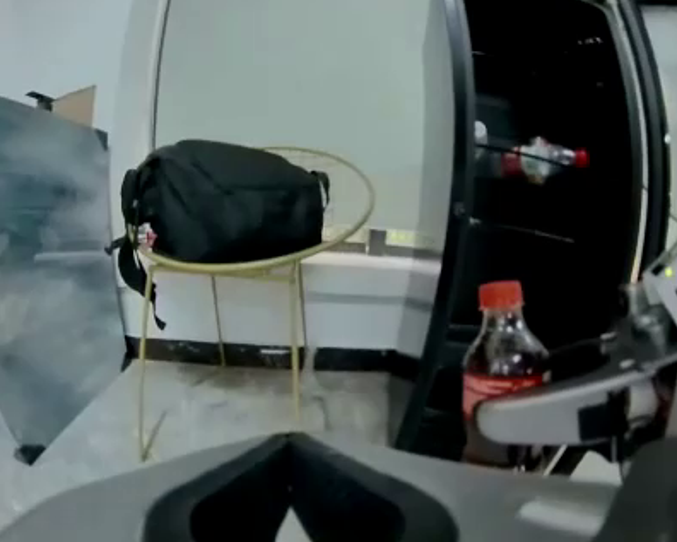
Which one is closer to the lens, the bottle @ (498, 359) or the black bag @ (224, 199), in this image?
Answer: the bottle
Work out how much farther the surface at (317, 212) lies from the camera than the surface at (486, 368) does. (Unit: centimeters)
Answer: by 35.9 cm
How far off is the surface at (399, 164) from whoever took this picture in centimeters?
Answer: Maybe 100.4 cm.
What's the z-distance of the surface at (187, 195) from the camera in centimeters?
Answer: The camera is 31.9 cm from the surface at (187, 195).
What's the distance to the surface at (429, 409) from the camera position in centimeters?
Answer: Its depth is about 49.9 cm.
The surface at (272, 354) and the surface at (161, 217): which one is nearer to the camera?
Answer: the surface at (161, 217)
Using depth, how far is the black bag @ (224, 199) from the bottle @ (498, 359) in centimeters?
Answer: That's roughly 37.9 cm.
